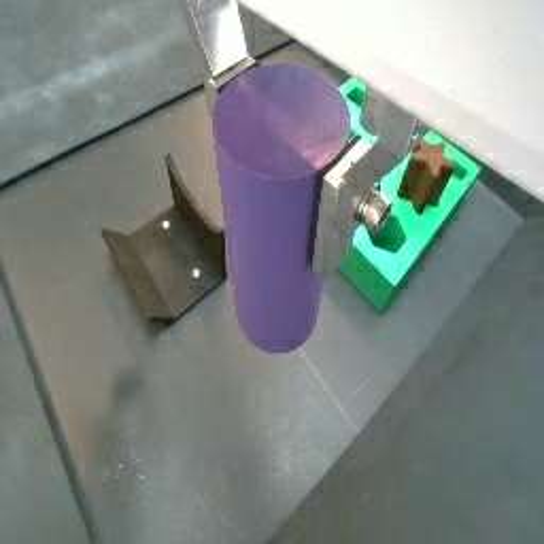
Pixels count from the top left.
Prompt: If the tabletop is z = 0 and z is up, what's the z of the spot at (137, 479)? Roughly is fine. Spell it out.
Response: Zero inches

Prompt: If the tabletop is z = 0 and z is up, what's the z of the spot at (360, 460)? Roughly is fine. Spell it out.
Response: One inch

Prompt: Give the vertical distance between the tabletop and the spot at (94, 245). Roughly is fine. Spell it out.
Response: Zero inches

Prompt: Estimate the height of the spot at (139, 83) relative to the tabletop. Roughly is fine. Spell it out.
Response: One inch

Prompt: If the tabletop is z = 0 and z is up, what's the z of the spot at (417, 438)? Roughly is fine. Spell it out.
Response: Two inches

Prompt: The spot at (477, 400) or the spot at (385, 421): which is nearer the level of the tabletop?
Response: The spot at (385, 421)

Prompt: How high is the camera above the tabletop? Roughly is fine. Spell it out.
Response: Fourteen inches

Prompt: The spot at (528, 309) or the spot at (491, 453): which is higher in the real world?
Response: The spot at (491, 453)

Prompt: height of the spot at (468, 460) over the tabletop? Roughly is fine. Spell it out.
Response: Three inches

